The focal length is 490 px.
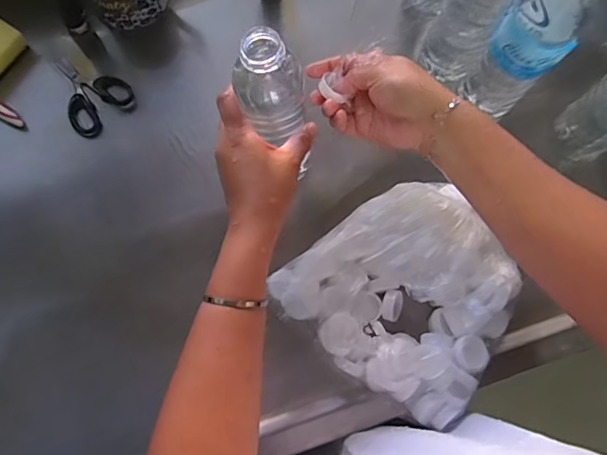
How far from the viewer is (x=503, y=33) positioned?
471 millimetres

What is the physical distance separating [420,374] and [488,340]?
3.25 inches

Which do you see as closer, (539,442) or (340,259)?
(539,442)

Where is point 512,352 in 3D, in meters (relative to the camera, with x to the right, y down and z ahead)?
(0.211, 0.127, 0.519)

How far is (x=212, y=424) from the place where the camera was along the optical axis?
343 millimetres

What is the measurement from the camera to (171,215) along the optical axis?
54.0cm

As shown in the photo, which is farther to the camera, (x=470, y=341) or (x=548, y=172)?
(x=470, y=341)

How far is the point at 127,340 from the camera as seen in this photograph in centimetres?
51.3

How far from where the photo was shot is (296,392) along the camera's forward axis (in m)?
0.522

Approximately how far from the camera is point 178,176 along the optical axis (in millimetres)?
544

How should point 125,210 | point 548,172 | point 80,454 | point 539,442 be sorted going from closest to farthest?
point 539,442 < point 548,172 < point 80,454 < point 125,210

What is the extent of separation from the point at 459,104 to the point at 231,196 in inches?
7.99

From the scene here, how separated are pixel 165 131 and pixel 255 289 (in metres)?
0.262

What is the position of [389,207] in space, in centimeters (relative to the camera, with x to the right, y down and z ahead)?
(8.7, -2.0, 50.8)

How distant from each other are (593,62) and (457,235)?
32.5cm

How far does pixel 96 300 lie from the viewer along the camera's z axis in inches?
20.09

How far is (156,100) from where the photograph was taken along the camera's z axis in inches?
22.72

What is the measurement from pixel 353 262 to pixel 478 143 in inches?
6.73

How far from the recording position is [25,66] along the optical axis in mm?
574

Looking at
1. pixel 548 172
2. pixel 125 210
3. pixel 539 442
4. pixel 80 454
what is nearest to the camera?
pixel 539 442

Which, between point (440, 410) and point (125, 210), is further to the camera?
point (125, 210)

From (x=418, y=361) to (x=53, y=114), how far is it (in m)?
0.482

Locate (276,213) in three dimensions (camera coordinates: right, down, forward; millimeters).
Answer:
(-22, -11, 404)
